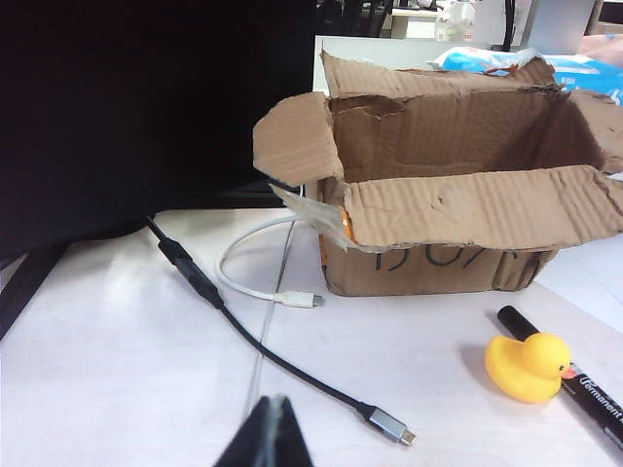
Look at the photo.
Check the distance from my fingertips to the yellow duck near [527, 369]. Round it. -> About 24 cm
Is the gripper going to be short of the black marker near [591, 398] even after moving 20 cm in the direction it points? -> No
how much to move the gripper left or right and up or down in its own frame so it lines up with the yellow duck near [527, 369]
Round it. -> 14 cm to the right, 13 cm down
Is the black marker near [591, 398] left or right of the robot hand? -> Right
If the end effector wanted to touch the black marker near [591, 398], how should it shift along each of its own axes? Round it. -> 18 cm to the right, 15 cm down, 13 cm forward
